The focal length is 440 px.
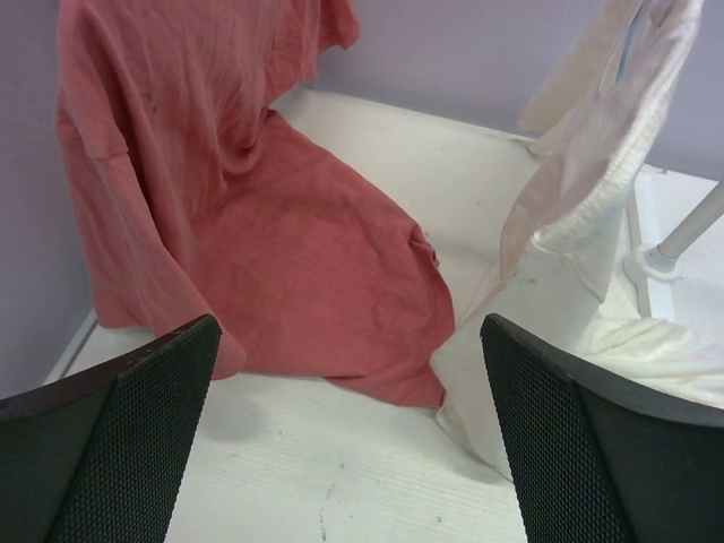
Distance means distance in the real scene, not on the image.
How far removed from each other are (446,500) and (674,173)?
618mm

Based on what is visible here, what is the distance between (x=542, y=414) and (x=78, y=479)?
97 millimetres

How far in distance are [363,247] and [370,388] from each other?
15.8 cm

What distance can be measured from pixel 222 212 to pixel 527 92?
1.571 ft

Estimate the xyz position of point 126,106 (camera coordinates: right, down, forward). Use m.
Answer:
(-0.124, -0.086, 0.223)

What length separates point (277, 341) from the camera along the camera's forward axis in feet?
1.422

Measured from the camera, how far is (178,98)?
281 mm

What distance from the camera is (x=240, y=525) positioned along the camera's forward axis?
0.352m

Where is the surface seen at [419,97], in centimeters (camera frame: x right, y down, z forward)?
(7.9, -28.1, 69.8)

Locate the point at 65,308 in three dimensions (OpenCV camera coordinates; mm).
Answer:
(-313, 34, 449)

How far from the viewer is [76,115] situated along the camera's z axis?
0.659 feet

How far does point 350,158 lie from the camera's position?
61.0 centimetres

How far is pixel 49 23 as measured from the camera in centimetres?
36.0

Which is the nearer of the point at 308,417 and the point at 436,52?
the point at 308,417

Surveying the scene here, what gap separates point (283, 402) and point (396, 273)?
6.95 inches

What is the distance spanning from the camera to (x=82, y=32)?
0.613 feet

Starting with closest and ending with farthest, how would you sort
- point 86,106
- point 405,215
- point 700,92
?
point 86,106, point 405,215, point 700,92

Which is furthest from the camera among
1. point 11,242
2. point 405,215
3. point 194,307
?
point 405,215

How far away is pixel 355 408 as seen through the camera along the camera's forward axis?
1.365ft

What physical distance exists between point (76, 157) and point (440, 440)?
35.5cm

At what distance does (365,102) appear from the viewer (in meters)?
0.689

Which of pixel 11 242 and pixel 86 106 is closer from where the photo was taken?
pixel 86 106

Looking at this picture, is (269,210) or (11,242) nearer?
(11,242)
